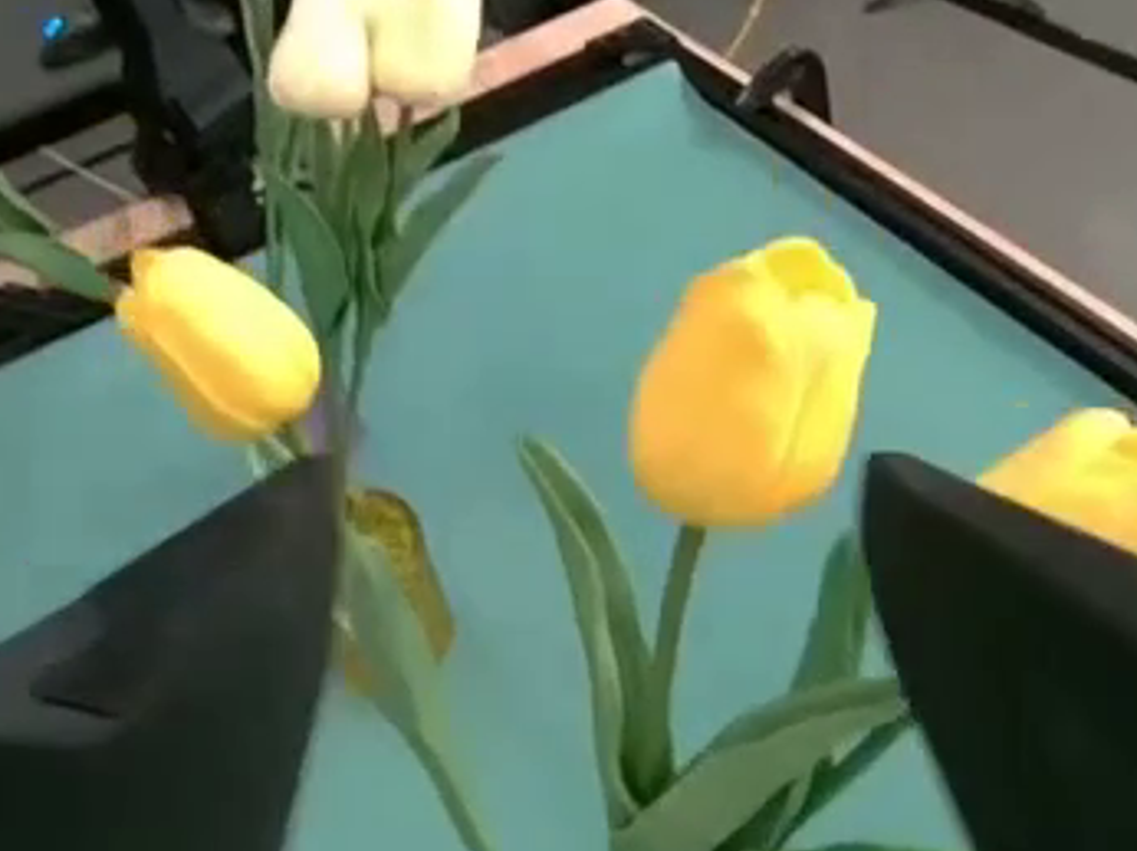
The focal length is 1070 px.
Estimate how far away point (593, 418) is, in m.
0.610
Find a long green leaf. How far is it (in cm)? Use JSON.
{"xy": [37, 251], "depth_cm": 45.5}
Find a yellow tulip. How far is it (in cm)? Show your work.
Position in the image: (208, 320)
Endpoints: (155, 251), (287, 423)
Size in pixels = sqrt((287 - 155)^2 + (423 - 251)^2) = 217 px
Real size: about 4.5 cm
Distance = focal length * real size / size in pixels = 1070 * 4.5 / 217 = 22.2 cm
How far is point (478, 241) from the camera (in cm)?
77.2
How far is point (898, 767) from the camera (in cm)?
41.9
